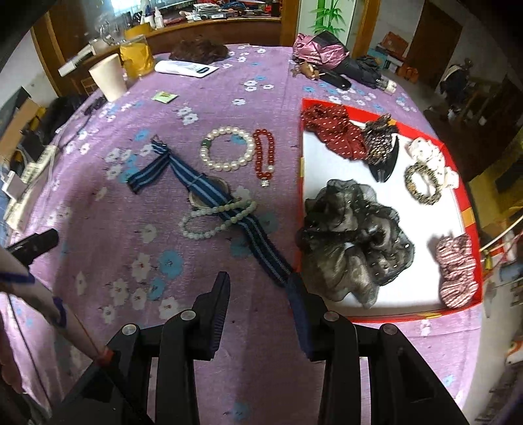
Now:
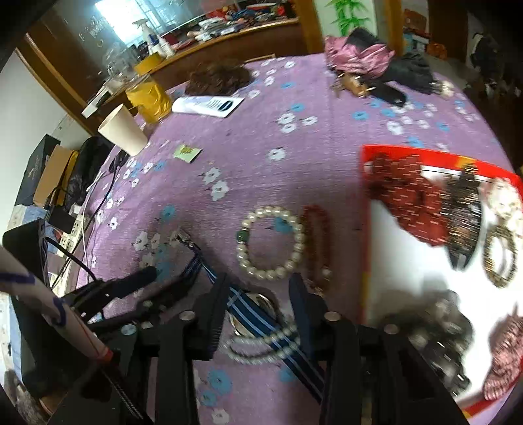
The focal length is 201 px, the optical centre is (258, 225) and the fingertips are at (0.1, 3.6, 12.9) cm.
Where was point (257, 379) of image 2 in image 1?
[209, 256]
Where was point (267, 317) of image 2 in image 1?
[221, 192]
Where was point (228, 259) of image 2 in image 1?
[192, 160]
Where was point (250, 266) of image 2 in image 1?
[210, 160]
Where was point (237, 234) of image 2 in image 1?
[201, 143]
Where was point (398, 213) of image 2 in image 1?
[325, 139]
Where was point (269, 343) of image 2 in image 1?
[222, 213]
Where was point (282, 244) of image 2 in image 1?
[237, 150]
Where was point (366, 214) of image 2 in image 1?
[302, 139]
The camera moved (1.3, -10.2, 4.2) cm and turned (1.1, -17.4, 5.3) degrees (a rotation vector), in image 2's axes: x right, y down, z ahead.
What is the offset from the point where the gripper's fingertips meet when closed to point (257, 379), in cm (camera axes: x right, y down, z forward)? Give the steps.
Match in image 1: (209, 256)
Lens distortion: too large to triangulate
Estimated depth ≈ 13.6 cm
Right of the camera ≈ 0.0 cm
Down from the camera ≈ 13.2 cm
Offset = (right, down, depth) - fingertips = (0.0, 13.2, 13.6) - (0.1, 3.6, 12.9) = (-0.1, 9.6, 0.7) cm
Would the fingertips close on that exact spot? no
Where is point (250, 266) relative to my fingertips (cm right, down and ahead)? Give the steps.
Match in image 1: (210, 160)
Lens distortion: small
Without the rotation = (210, 160) rotated by (-1.1, 17.4, -5.3) degrees = (267, 168)
Disparity in y = 168 - 266 = -98 px
Pixels from centre = 168 - 225 = -57 px
Depth = (focal length * move down - pixels from centre * move ahead) / disparity = (201 * (-10.2) - (-57) * 4.2) / (-98) = (-2050.2 - (-239.4)) / (-98) = -1810.8 / (-98) = 18.5 cm
Right of the camera = (x - centre x) * depth / focal length = (250 - 258) * 18.5 / 201 = -0.7 cm
Down from the camera = (y - centre y) * depth / focal length = (266 - 225) * 18.5 / 201 = 3.8 cm
Offset = (right, down, depth) - fingertips = (-0.7, 3.8, 18.5) - (0.1, 3.6, 12.9) = (-0.8, 0.2, 5.6) cm
Would the fingertips close on that exact spot? no
